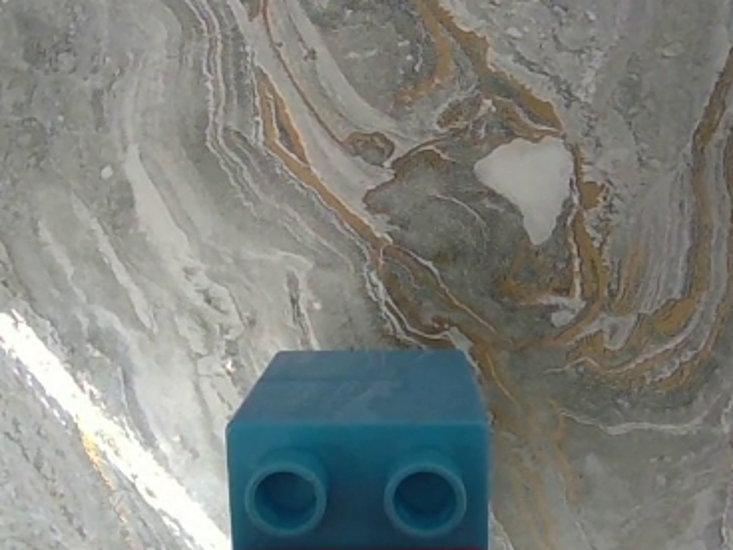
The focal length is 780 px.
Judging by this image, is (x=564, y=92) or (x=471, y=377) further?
(x=564, y=92)

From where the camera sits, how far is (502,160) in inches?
6.39

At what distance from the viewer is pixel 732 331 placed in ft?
0.540

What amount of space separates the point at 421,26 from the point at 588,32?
0.109 feet

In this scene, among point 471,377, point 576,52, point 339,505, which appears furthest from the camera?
point 576,52

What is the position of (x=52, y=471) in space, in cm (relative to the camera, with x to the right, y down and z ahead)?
(-7.3, 4.5, 17.6)

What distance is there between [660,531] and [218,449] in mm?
100

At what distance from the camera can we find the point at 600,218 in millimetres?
163

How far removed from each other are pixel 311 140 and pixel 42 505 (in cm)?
10.5

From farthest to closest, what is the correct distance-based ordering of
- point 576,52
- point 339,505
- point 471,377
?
point 576,52, point 471,377, point 339,505

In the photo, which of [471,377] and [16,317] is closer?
[471,377]

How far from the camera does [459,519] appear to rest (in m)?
0.087

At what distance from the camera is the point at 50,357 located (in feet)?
0.566

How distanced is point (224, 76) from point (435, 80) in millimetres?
44

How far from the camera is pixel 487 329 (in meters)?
0.167

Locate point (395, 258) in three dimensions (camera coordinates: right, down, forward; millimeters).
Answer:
(6, -3, 166)

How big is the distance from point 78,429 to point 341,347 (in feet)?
0.209

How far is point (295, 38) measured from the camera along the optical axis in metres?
0.161

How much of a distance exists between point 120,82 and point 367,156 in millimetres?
54

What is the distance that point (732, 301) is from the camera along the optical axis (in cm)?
16.4

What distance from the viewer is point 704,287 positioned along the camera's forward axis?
6.44 inches

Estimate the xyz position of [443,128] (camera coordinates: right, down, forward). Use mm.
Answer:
(16, -30, 162)

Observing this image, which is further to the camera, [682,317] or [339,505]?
[682,317]
